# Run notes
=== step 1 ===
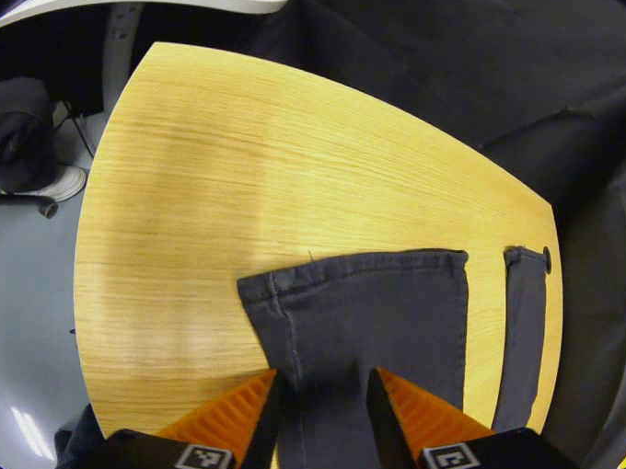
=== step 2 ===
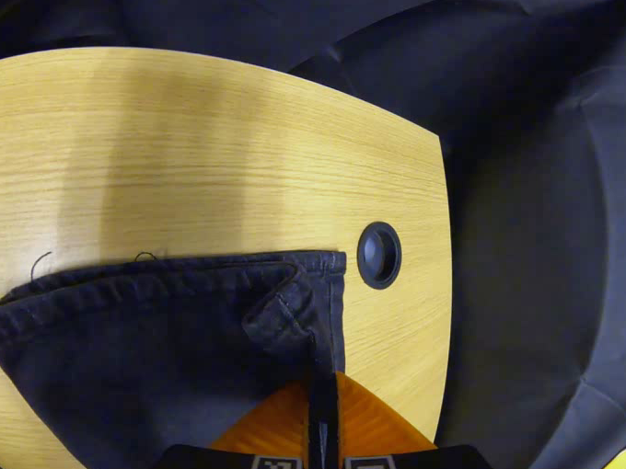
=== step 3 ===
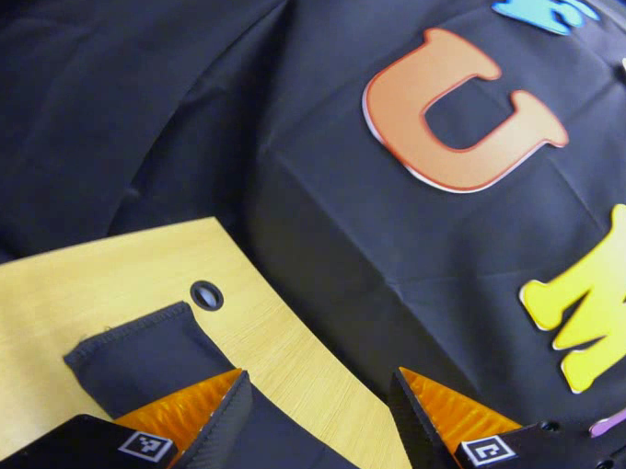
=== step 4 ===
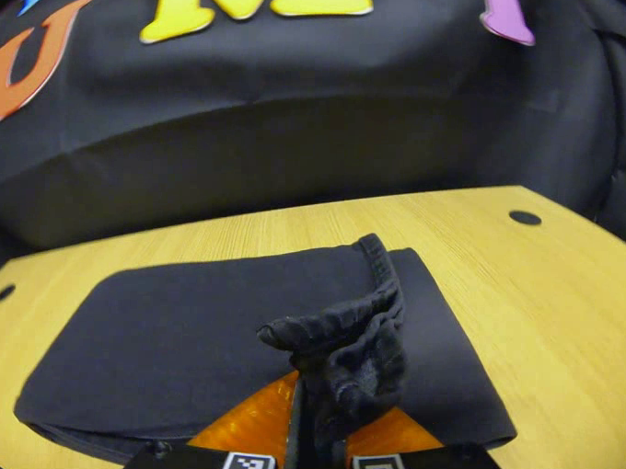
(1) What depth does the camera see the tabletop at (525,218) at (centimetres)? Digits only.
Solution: 35
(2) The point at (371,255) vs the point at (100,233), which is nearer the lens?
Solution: point at (371,255)
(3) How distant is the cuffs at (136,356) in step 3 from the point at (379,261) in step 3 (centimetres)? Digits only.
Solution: 37
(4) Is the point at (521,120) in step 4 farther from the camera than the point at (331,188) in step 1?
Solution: yes
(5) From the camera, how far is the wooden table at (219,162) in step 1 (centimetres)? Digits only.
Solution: 15
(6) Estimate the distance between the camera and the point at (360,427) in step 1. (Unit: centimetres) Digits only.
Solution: 14
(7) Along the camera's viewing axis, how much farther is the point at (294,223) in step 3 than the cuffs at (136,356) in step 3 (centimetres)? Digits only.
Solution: 21
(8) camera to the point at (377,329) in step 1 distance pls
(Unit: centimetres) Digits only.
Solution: 17
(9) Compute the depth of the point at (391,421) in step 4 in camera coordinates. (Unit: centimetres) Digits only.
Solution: 9
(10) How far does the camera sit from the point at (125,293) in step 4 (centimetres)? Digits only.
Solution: 23
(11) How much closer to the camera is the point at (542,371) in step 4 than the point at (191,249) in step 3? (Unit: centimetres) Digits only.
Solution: 35
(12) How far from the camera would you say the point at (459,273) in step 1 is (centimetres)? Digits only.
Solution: 22
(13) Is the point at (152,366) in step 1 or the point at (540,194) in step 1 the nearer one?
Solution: point at (152,366) in step 1
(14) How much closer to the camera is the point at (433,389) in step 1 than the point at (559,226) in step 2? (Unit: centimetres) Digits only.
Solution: 3
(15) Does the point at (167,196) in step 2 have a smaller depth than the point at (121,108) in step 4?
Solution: yes
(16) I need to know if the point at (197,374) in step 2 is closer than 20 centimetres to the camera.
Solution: yes
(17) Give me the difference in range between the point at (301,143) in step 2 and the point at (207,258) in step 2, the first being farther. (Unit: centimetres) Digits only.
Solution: 5
